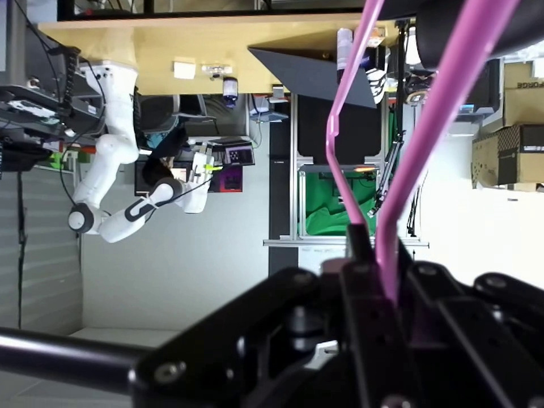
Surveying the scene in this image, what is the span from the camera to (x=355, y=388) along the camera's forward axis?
0.268ft

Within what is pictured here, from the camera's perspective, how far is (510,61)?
10.485 ft

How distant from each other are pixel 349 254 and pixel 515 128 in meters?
3.62

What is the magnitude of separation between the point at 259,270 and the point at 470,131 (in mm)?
2476

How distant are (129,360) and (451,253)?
4192mm

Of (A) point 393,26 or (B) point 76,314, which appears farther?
(B) point 76,314

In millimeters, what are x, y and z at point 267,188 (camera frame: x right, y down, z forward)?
(-40, -158, 4219)

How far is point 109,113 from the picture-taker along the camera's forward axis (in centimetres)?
180.2

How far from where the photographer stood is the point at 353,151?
8.296 feet

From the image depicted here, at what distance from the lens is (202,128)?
405.8 cm

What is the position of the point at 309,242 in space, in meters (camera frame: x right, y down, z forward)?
(0.329, 0.333, 3.593)

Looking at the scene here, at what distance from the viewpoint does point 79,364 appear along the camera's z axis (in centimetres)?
20.8

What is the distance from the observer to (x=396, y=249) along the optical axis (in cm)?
14.2

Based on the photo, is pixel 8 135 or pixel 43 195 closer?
pixel 8 135

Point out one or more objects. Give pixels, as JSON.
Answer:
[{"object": "pink hanger", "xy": [431, 130]}]

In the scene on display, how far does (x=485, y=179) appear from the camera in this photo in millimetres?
3652

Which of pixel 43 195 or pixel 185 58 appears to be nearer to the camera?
pixel 185 58

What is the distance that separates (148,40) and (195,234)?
2.98 metres
